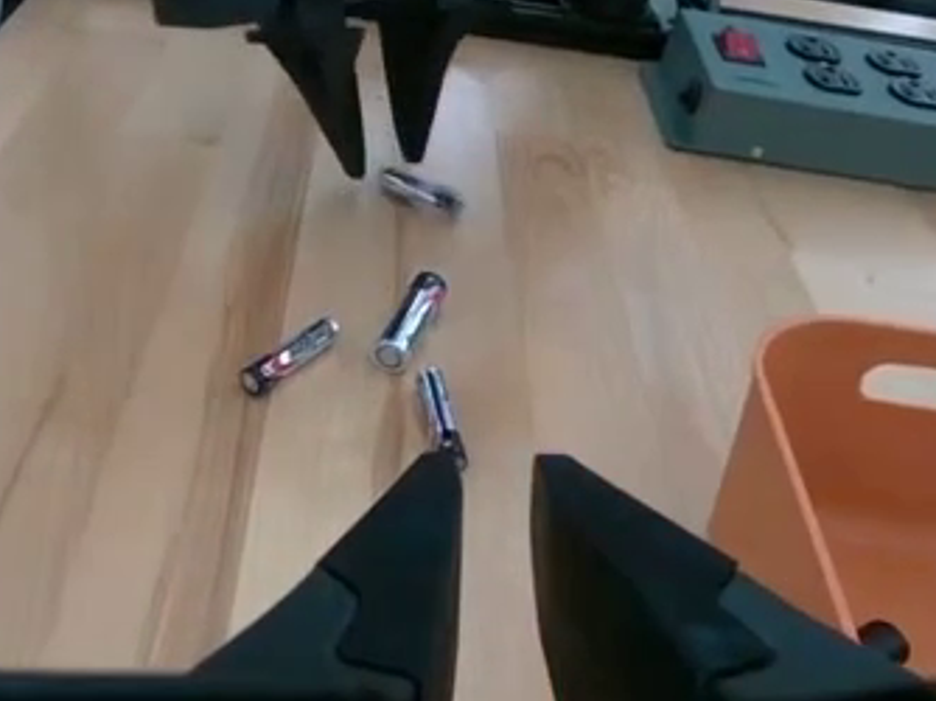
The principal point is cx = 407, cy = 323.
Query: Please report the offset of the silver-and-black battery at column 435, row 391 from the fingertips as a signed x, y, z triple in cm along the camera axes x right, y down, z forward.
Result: (-0.2, 0.5, 21.1)
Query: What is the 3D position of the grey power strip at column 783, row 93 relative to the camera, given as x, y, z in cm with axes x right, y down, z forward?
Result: (19.9, -12.4, 48.5)
